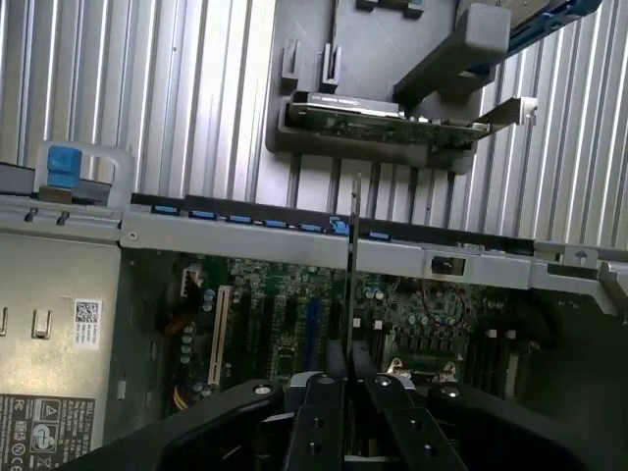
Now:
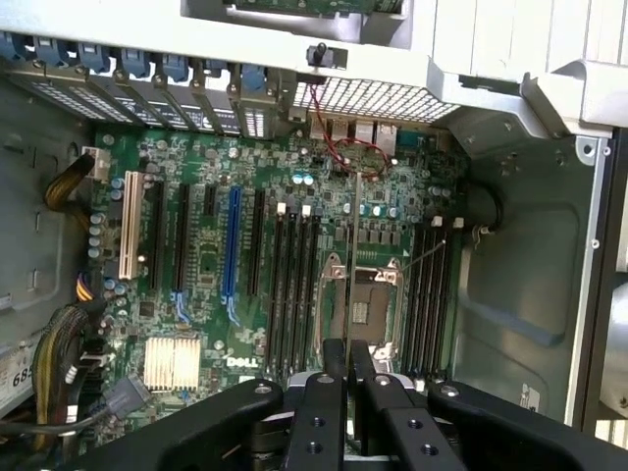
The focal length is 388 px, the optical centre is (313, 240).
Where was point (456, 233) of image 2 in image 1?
[507, 342]
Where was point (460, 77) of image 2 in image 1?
[548, 265]
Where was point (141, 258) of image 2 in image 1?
[228, 365]
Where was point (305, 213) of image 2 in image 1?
[377, 328]
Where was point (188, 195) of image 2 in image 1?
[271, 306]
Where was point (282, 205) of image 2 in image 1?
[357, 320]
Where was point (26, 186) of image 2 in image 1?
[150, 324]
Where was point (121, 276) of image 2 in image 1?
[210, 382]
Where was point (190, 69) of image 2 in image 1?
hidden
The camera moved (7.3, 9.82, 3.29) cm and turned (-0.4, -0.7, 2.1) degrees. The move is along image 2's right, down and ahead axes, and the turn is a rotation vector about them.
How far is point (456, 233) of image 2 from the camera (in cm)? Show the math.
Same point in image 1: (507, 342)
Lens distortion: small
Without the rotation = (507, 342) rotated by (0.4, 0.7, -2.1) degrees = (516, 332)
Shift in y = 332 - 233 = 99 px
Pixels from centre = 332 - 240 = 92 px
Depth = (focal length * move down - pixels from centre * move ahead) / shift = (388 * 9.82 - 92 * 3.29) / 99 = (3810.16 - 302.68) / 99 = 3507.48 / 99 = 35.4 cm
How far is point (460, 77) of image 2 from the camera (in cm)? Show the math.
Same point in image 1: (548, 265)
Lens distortion: small
Without the rotation = (548, 265) rotated by (0.4, 0.7, -2.1) degrees = (555, 254)
Shift in y = 254 - 77 = 177 px
Pixels from centre = 254 - 240 = 14 px
Depth = (focal length * move down - pixels from centre * move ahead) / shift = (388 * 9.82 - 14 * 3.29) / 177 = (3810.16 - 46.06) / 177 = 3764.1 / 177 = 21.3 cm
